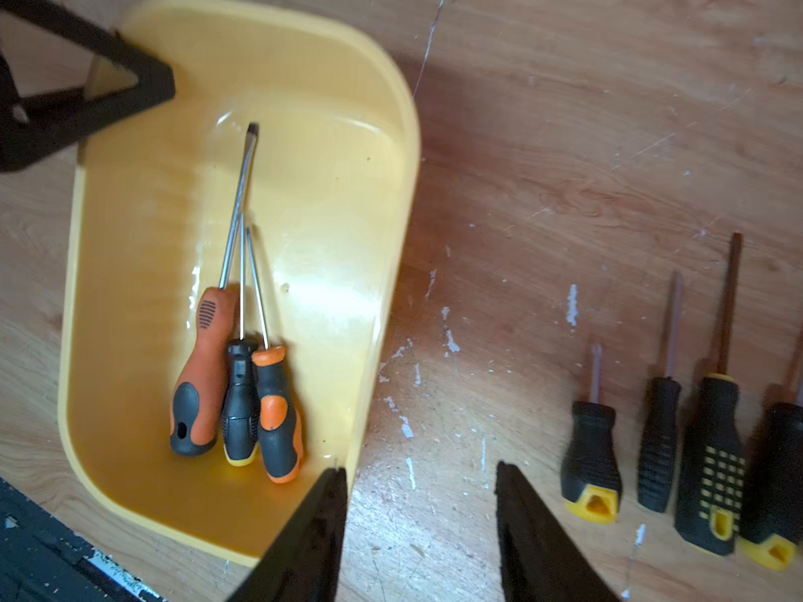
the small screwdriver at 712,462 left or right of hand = right
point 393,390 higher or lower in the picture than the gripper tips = higher
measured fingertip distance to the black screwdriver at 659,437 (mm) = 187
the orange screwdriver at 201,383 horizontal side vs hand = left
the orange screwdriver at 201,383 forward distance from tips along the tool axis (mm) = 103
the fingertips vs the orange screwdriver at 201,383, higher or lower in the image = lower
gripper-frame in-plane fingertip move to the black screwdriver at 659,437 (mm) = right by 146, down by 78
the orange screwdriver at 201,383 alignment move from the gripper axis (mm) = left by 140, down by 53
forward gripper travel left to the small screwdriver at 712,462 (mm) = 73
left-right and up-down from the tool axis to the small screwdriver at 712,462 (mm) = right by 167, down by 80
